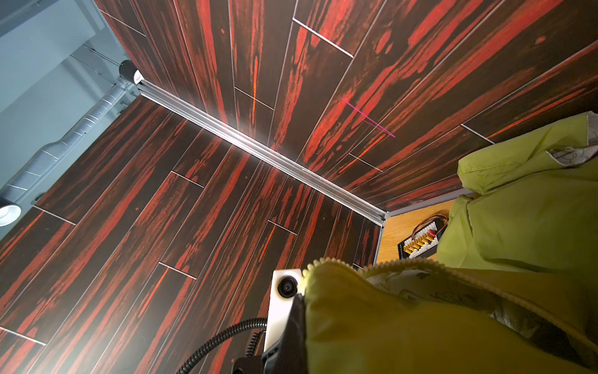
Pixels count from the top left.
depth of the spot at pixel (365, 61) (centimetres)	34
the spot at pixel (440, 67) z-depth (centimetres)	31
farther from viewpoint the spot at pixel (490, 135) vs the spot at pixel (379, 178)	spot at pixel (379, 178)
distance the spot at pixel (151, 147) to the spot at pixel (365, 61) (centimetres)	66
